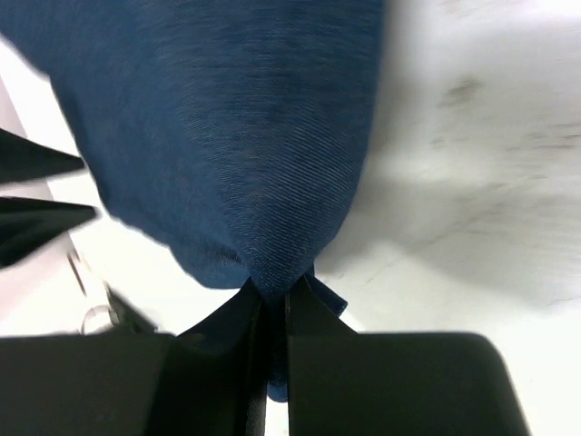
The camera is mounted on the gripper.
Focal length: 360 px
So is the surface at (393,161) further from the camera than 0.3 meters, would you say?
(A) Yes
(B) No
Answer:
(B) No
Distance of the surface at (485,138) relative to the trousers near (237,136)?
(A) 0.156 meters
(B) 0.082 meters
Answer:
(B) 0.082 meters
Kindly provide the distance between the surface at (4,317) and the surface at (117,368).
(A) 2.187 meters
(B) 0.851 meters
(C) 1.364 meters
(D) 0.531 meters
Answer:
(B) 0.851 meters
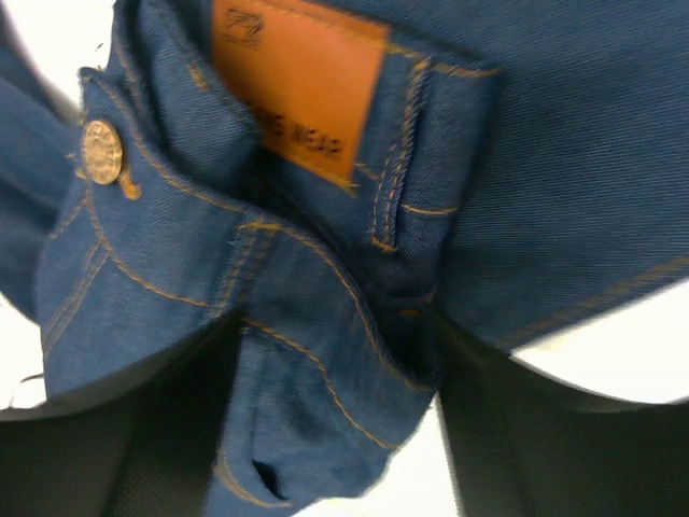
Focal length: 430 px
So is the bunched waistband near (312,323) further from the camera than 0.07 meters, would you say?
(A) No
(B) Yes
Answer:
(B) Yes
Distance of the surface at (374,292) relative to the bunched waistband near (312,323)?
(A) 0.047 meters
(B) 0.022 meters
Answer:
(B) 0.022 meters
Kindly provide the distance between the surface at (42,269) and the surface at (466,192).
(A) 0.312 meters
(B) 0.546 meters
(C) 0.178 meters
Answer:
(C) 0.178 meters
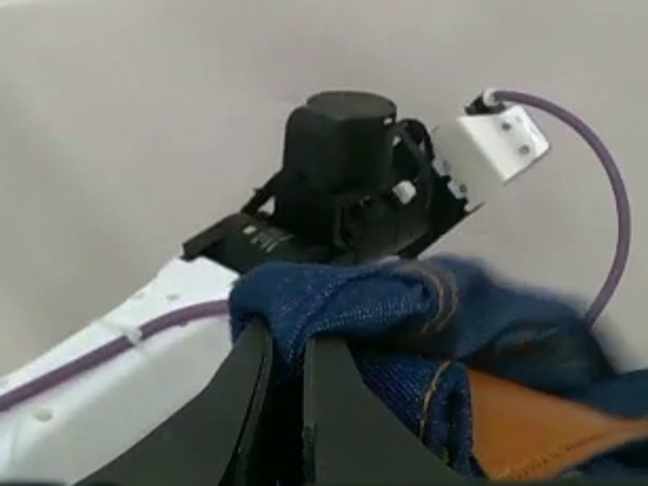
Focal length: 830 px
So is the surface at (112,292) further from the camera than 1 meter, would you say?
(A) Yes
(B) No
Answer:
(B) No
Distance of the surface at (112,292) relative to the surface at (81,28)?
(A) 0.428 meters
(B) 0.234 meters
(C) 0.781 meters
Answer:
(B) 0.234 meters
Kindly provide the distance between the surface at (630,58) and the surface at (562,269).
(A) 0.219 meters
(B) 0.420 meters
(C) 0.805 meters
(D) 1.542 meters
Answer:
(A) 0.219 meters
